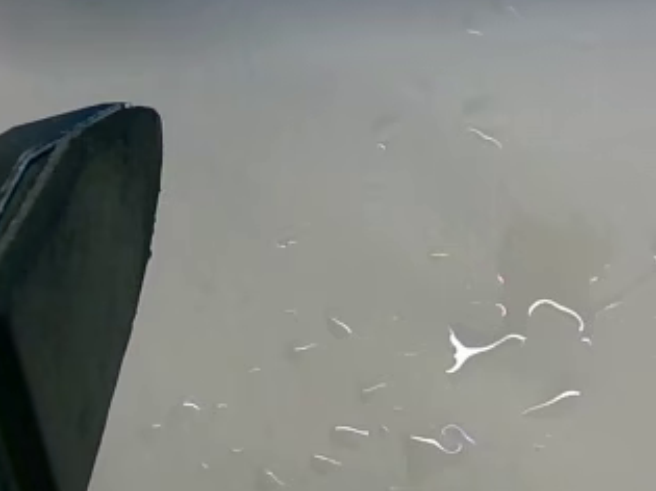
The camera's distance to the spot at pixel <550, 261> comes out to 208 mm.
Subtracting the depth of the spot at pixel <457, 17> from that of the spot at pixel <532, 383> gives -45 mm.
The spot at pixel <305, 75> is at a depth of 218 mm.
